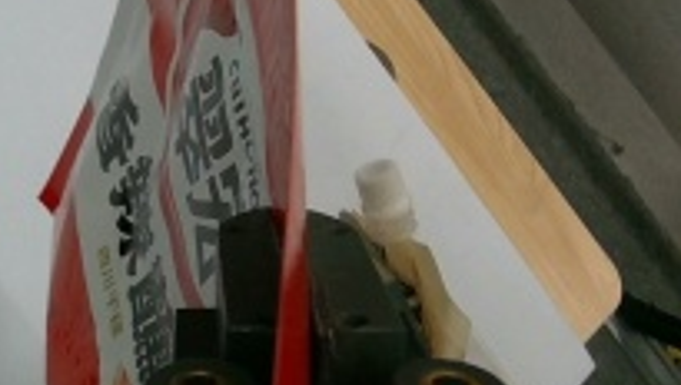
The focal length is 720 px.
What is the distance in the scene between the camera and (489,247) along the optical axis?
50.4 centimetres

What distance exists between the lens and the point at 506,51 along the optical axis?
1541mm

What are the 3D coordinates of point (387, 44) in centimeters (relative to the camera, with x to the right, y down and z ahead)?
(3.2, -10.9, 55.0)

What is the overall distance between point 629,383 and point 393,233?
4.122 feet

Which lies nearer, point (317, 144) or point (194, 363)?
point (194, 363)

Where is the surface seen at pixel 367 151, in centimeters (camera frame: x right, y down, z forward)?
(1.5, -2.7, 48.1)

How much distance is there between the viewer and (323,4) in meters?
0.51

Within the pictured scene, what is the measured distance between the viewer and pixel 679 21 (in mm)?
1863

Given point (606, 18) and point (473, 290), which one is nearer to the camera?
point (473, 290)

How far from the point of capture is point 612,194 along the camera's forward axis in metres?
1.54

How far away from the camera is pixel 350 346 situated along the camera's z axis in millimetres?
76

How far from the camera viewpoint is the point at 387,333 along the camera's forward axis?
77 mm

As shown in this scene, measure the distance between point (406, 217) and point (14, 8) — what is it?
26.8 cm

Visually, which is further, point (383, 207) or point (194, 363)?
point (383, 207)

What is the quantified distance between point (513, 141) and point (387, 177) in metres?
0.33

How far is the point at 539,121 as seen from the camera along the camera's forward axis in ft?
4.96

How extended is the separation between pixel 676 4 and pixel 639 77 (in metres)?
0.29
